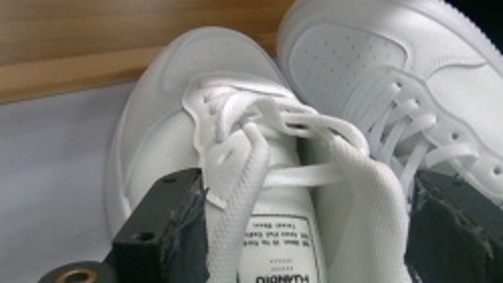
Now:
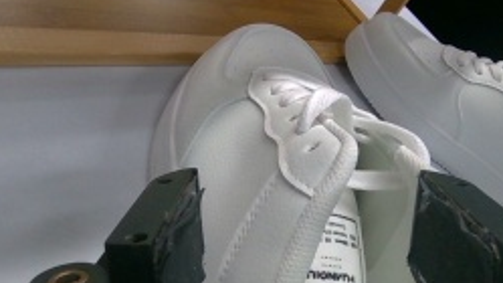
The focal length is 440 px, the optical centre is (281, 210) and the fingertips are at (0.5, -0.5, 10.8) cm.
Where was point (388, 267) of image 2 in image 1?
[345, 262]
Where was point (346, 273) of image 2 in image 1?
[298, 274]
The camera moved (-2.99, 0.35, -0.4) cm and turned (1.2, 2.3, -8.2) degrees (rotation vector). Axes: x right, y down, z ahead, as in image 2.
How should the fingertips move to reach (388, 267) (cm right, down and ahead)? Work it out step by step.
Same point in image 1: (345, 262)
Lens distortion: small
Corrected for the turn = (345, 262) rotated by (-1.2, -2.3, 8.2) degrees = (319, 278)
Parallax in x = 319 - 388 = -69 px
Pixels from centre = 319 - 281 = 38 px
Depth = (focal length * move right - pixels from centre * move ahead) / parallax = (440 * (-2.99) - 38 * (-0.4)) / (-69) = (-1315.6 - (-15.2)) / (-69) = -1300.4 / (-69) = 18.8 cm
Right of the camera = (x - centre x) * depth / focal length = (388 - 281) * 18.8 / 440 = 4.6 cm
Down from the camera = (y - centre y) * depth / focal length = (267 - 210) * 18.8 / 440 = 2.4 cm
From the fingertips = (right, down, depth) - fingertips = (4.6, 2.4, 18.8) - (0.5, -0.5, 10.8) = (4.1, 2.9, 8.0) cm
If I closed now, would that point be between the fingertips? no
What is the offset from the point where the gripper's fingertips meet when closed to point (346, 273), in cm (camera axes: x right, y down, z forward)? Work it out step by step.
Same point in image 1: (298, 274)
Lens distortion: small
Corrected for the turn = (298, 274) rotated by (-1.2, -2.3, 8.2) degrees = (270, 284)
Parallax in x = 270 - 346 = -76 px
Pixels from centre = 270 - 281 = -11 px
Depth = (focal length * move right - pixels from centre * move ahead) / parallax = (440 * (-2.99) - (-11) * (-0.4)) / (-76) = (-1315.6 - 4.4) / (-76) = -1320 / (-76) = 17.4 cm
Right of the camera = (x - centre x) * depth / focal length = (346 - 281) * 17.4 / 440 = 2.6 cm
Down from the camera = (y - centre y) * depth / focal length = (273 - 210) * 17.4 / 440 = 2.5 cm
From the fingertips = (right, down, depth) - fingertips = (2.6, 2.5, 17.4) - (0.5, -0.5, 10.8) = (2.1, 3.0, 6.6) cm
If I closed now, would that point be between the fingertips? no
